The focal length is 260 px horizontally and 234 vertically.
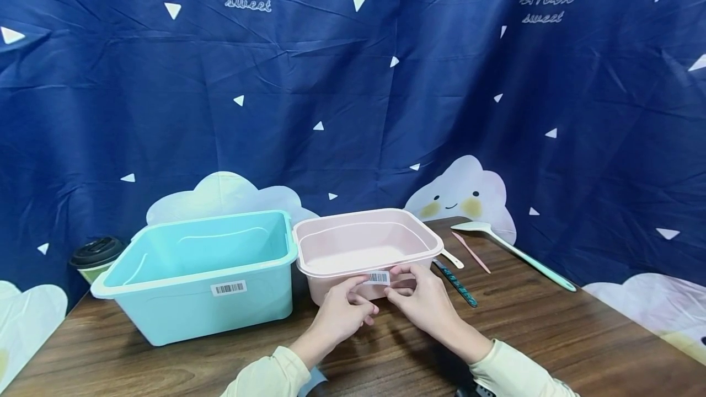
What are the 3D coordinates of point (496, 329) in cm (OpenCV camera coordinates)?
(26.4, 25.8, 46.4)

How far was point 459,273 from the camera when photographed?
0.598 metres

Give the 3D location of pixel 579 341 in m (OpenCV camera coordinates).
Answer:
(0.391, 0.267, 0.442)

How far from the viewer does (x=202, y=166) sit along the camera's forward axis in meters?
0.579

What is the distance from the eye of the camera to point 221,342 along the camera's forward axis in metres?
0.461

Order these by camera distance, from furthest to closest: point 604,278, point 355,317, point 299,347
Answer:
point 604,278 > point 355,317 > point 299,347

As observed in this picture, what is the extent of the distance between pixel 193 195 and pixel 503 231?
2.609ft

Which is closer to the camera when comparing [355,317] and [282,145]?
[355,317]

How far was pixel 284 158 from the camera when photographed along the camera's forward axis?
615 mm

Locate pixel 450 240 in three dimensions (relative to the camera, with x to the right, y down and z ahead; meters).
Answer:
(0.292, 0.131, 0.737)

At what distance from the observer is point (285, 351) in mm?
321

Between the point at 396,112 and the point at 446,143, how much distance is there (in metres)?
0.157

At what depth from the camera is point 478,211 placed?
821mm

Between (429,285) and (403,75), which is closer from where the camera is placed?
(429,285)

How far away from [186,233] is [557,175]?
0.820 meters

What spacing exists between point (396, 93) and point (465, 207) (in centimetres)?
46.2

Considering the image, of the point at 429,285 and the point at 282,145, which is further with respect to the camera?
the point at 282,145

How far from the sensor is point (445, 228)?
79.1cm

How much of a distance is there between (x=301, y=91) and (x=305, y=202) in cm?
30.3

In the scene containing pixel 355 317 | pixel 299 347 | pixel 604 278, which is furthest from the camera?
pixel 604 278

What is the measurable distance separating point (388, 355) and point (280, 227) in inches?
13.92

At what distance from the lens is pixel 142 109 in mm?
490

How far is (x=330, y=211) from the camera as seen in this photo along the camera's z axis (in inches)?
28.70
